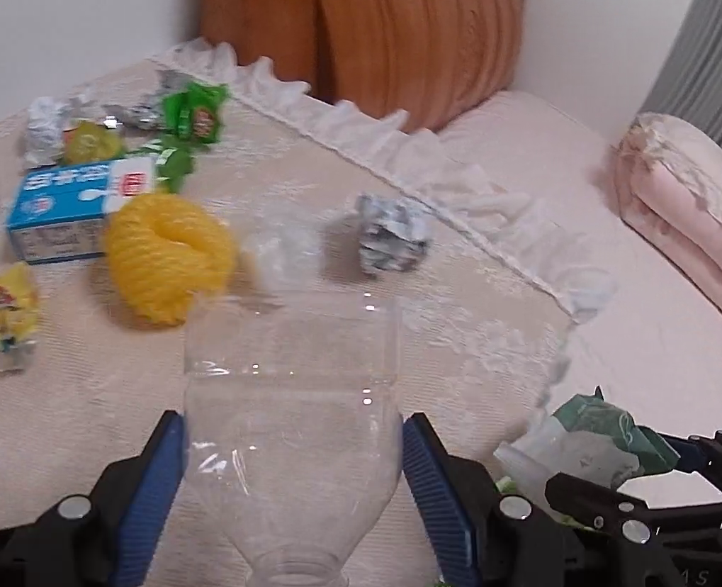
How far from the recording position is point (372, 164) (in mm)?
394

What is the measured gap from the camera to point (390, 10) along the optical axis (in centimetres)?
66.3

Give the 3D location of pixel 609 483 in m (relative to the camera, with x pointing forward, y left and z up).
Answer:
(0.167, -0.120, -0.084)

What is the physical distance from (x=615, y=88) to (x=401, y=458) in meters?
1.90

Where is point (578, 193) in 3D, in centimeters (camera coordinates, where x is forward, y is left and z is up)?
(116.8, -65.7, 29.9)

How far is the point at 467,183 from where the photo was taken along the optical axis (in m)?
0.39

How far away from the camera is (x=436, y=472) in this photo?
92mm

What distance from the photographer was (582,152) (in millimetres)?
1393

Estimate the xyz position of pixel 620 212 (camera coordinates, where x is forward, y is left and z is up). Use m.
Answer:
(1.188, -0.827, 0.261)

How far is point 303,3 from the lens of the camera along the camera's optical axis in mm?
514

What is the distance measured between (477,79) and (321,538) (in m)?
1.32

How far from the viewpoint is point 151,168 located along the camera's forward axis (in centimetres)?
27.7

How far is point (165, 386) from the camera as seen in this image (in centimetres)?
22.0

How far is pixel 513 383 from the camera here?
10.88 inches

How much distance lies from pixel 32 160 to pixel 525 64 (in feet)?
6.00

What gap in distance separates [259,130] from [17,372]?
312mm

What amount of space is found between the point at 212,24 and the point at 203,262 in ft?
1.45

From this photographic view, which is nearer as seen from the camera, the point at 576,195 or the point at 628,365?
the point at 628,365

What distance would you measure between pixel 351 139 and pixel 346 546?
37.5 cm

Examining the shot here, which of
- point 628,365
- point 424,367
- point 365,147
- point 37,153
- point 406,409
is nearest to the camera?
point 406,409

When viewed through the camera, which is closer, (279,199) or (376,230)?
(376,230)

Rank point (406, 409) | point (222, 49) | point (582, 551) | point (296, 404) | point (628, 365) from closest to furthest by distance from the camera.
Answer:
point (582, 551)
point (296, 404)
point (406, 409)
point (222, 49)
point (628, 365)

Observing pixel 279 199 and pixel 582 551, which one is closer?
pixel 582 551
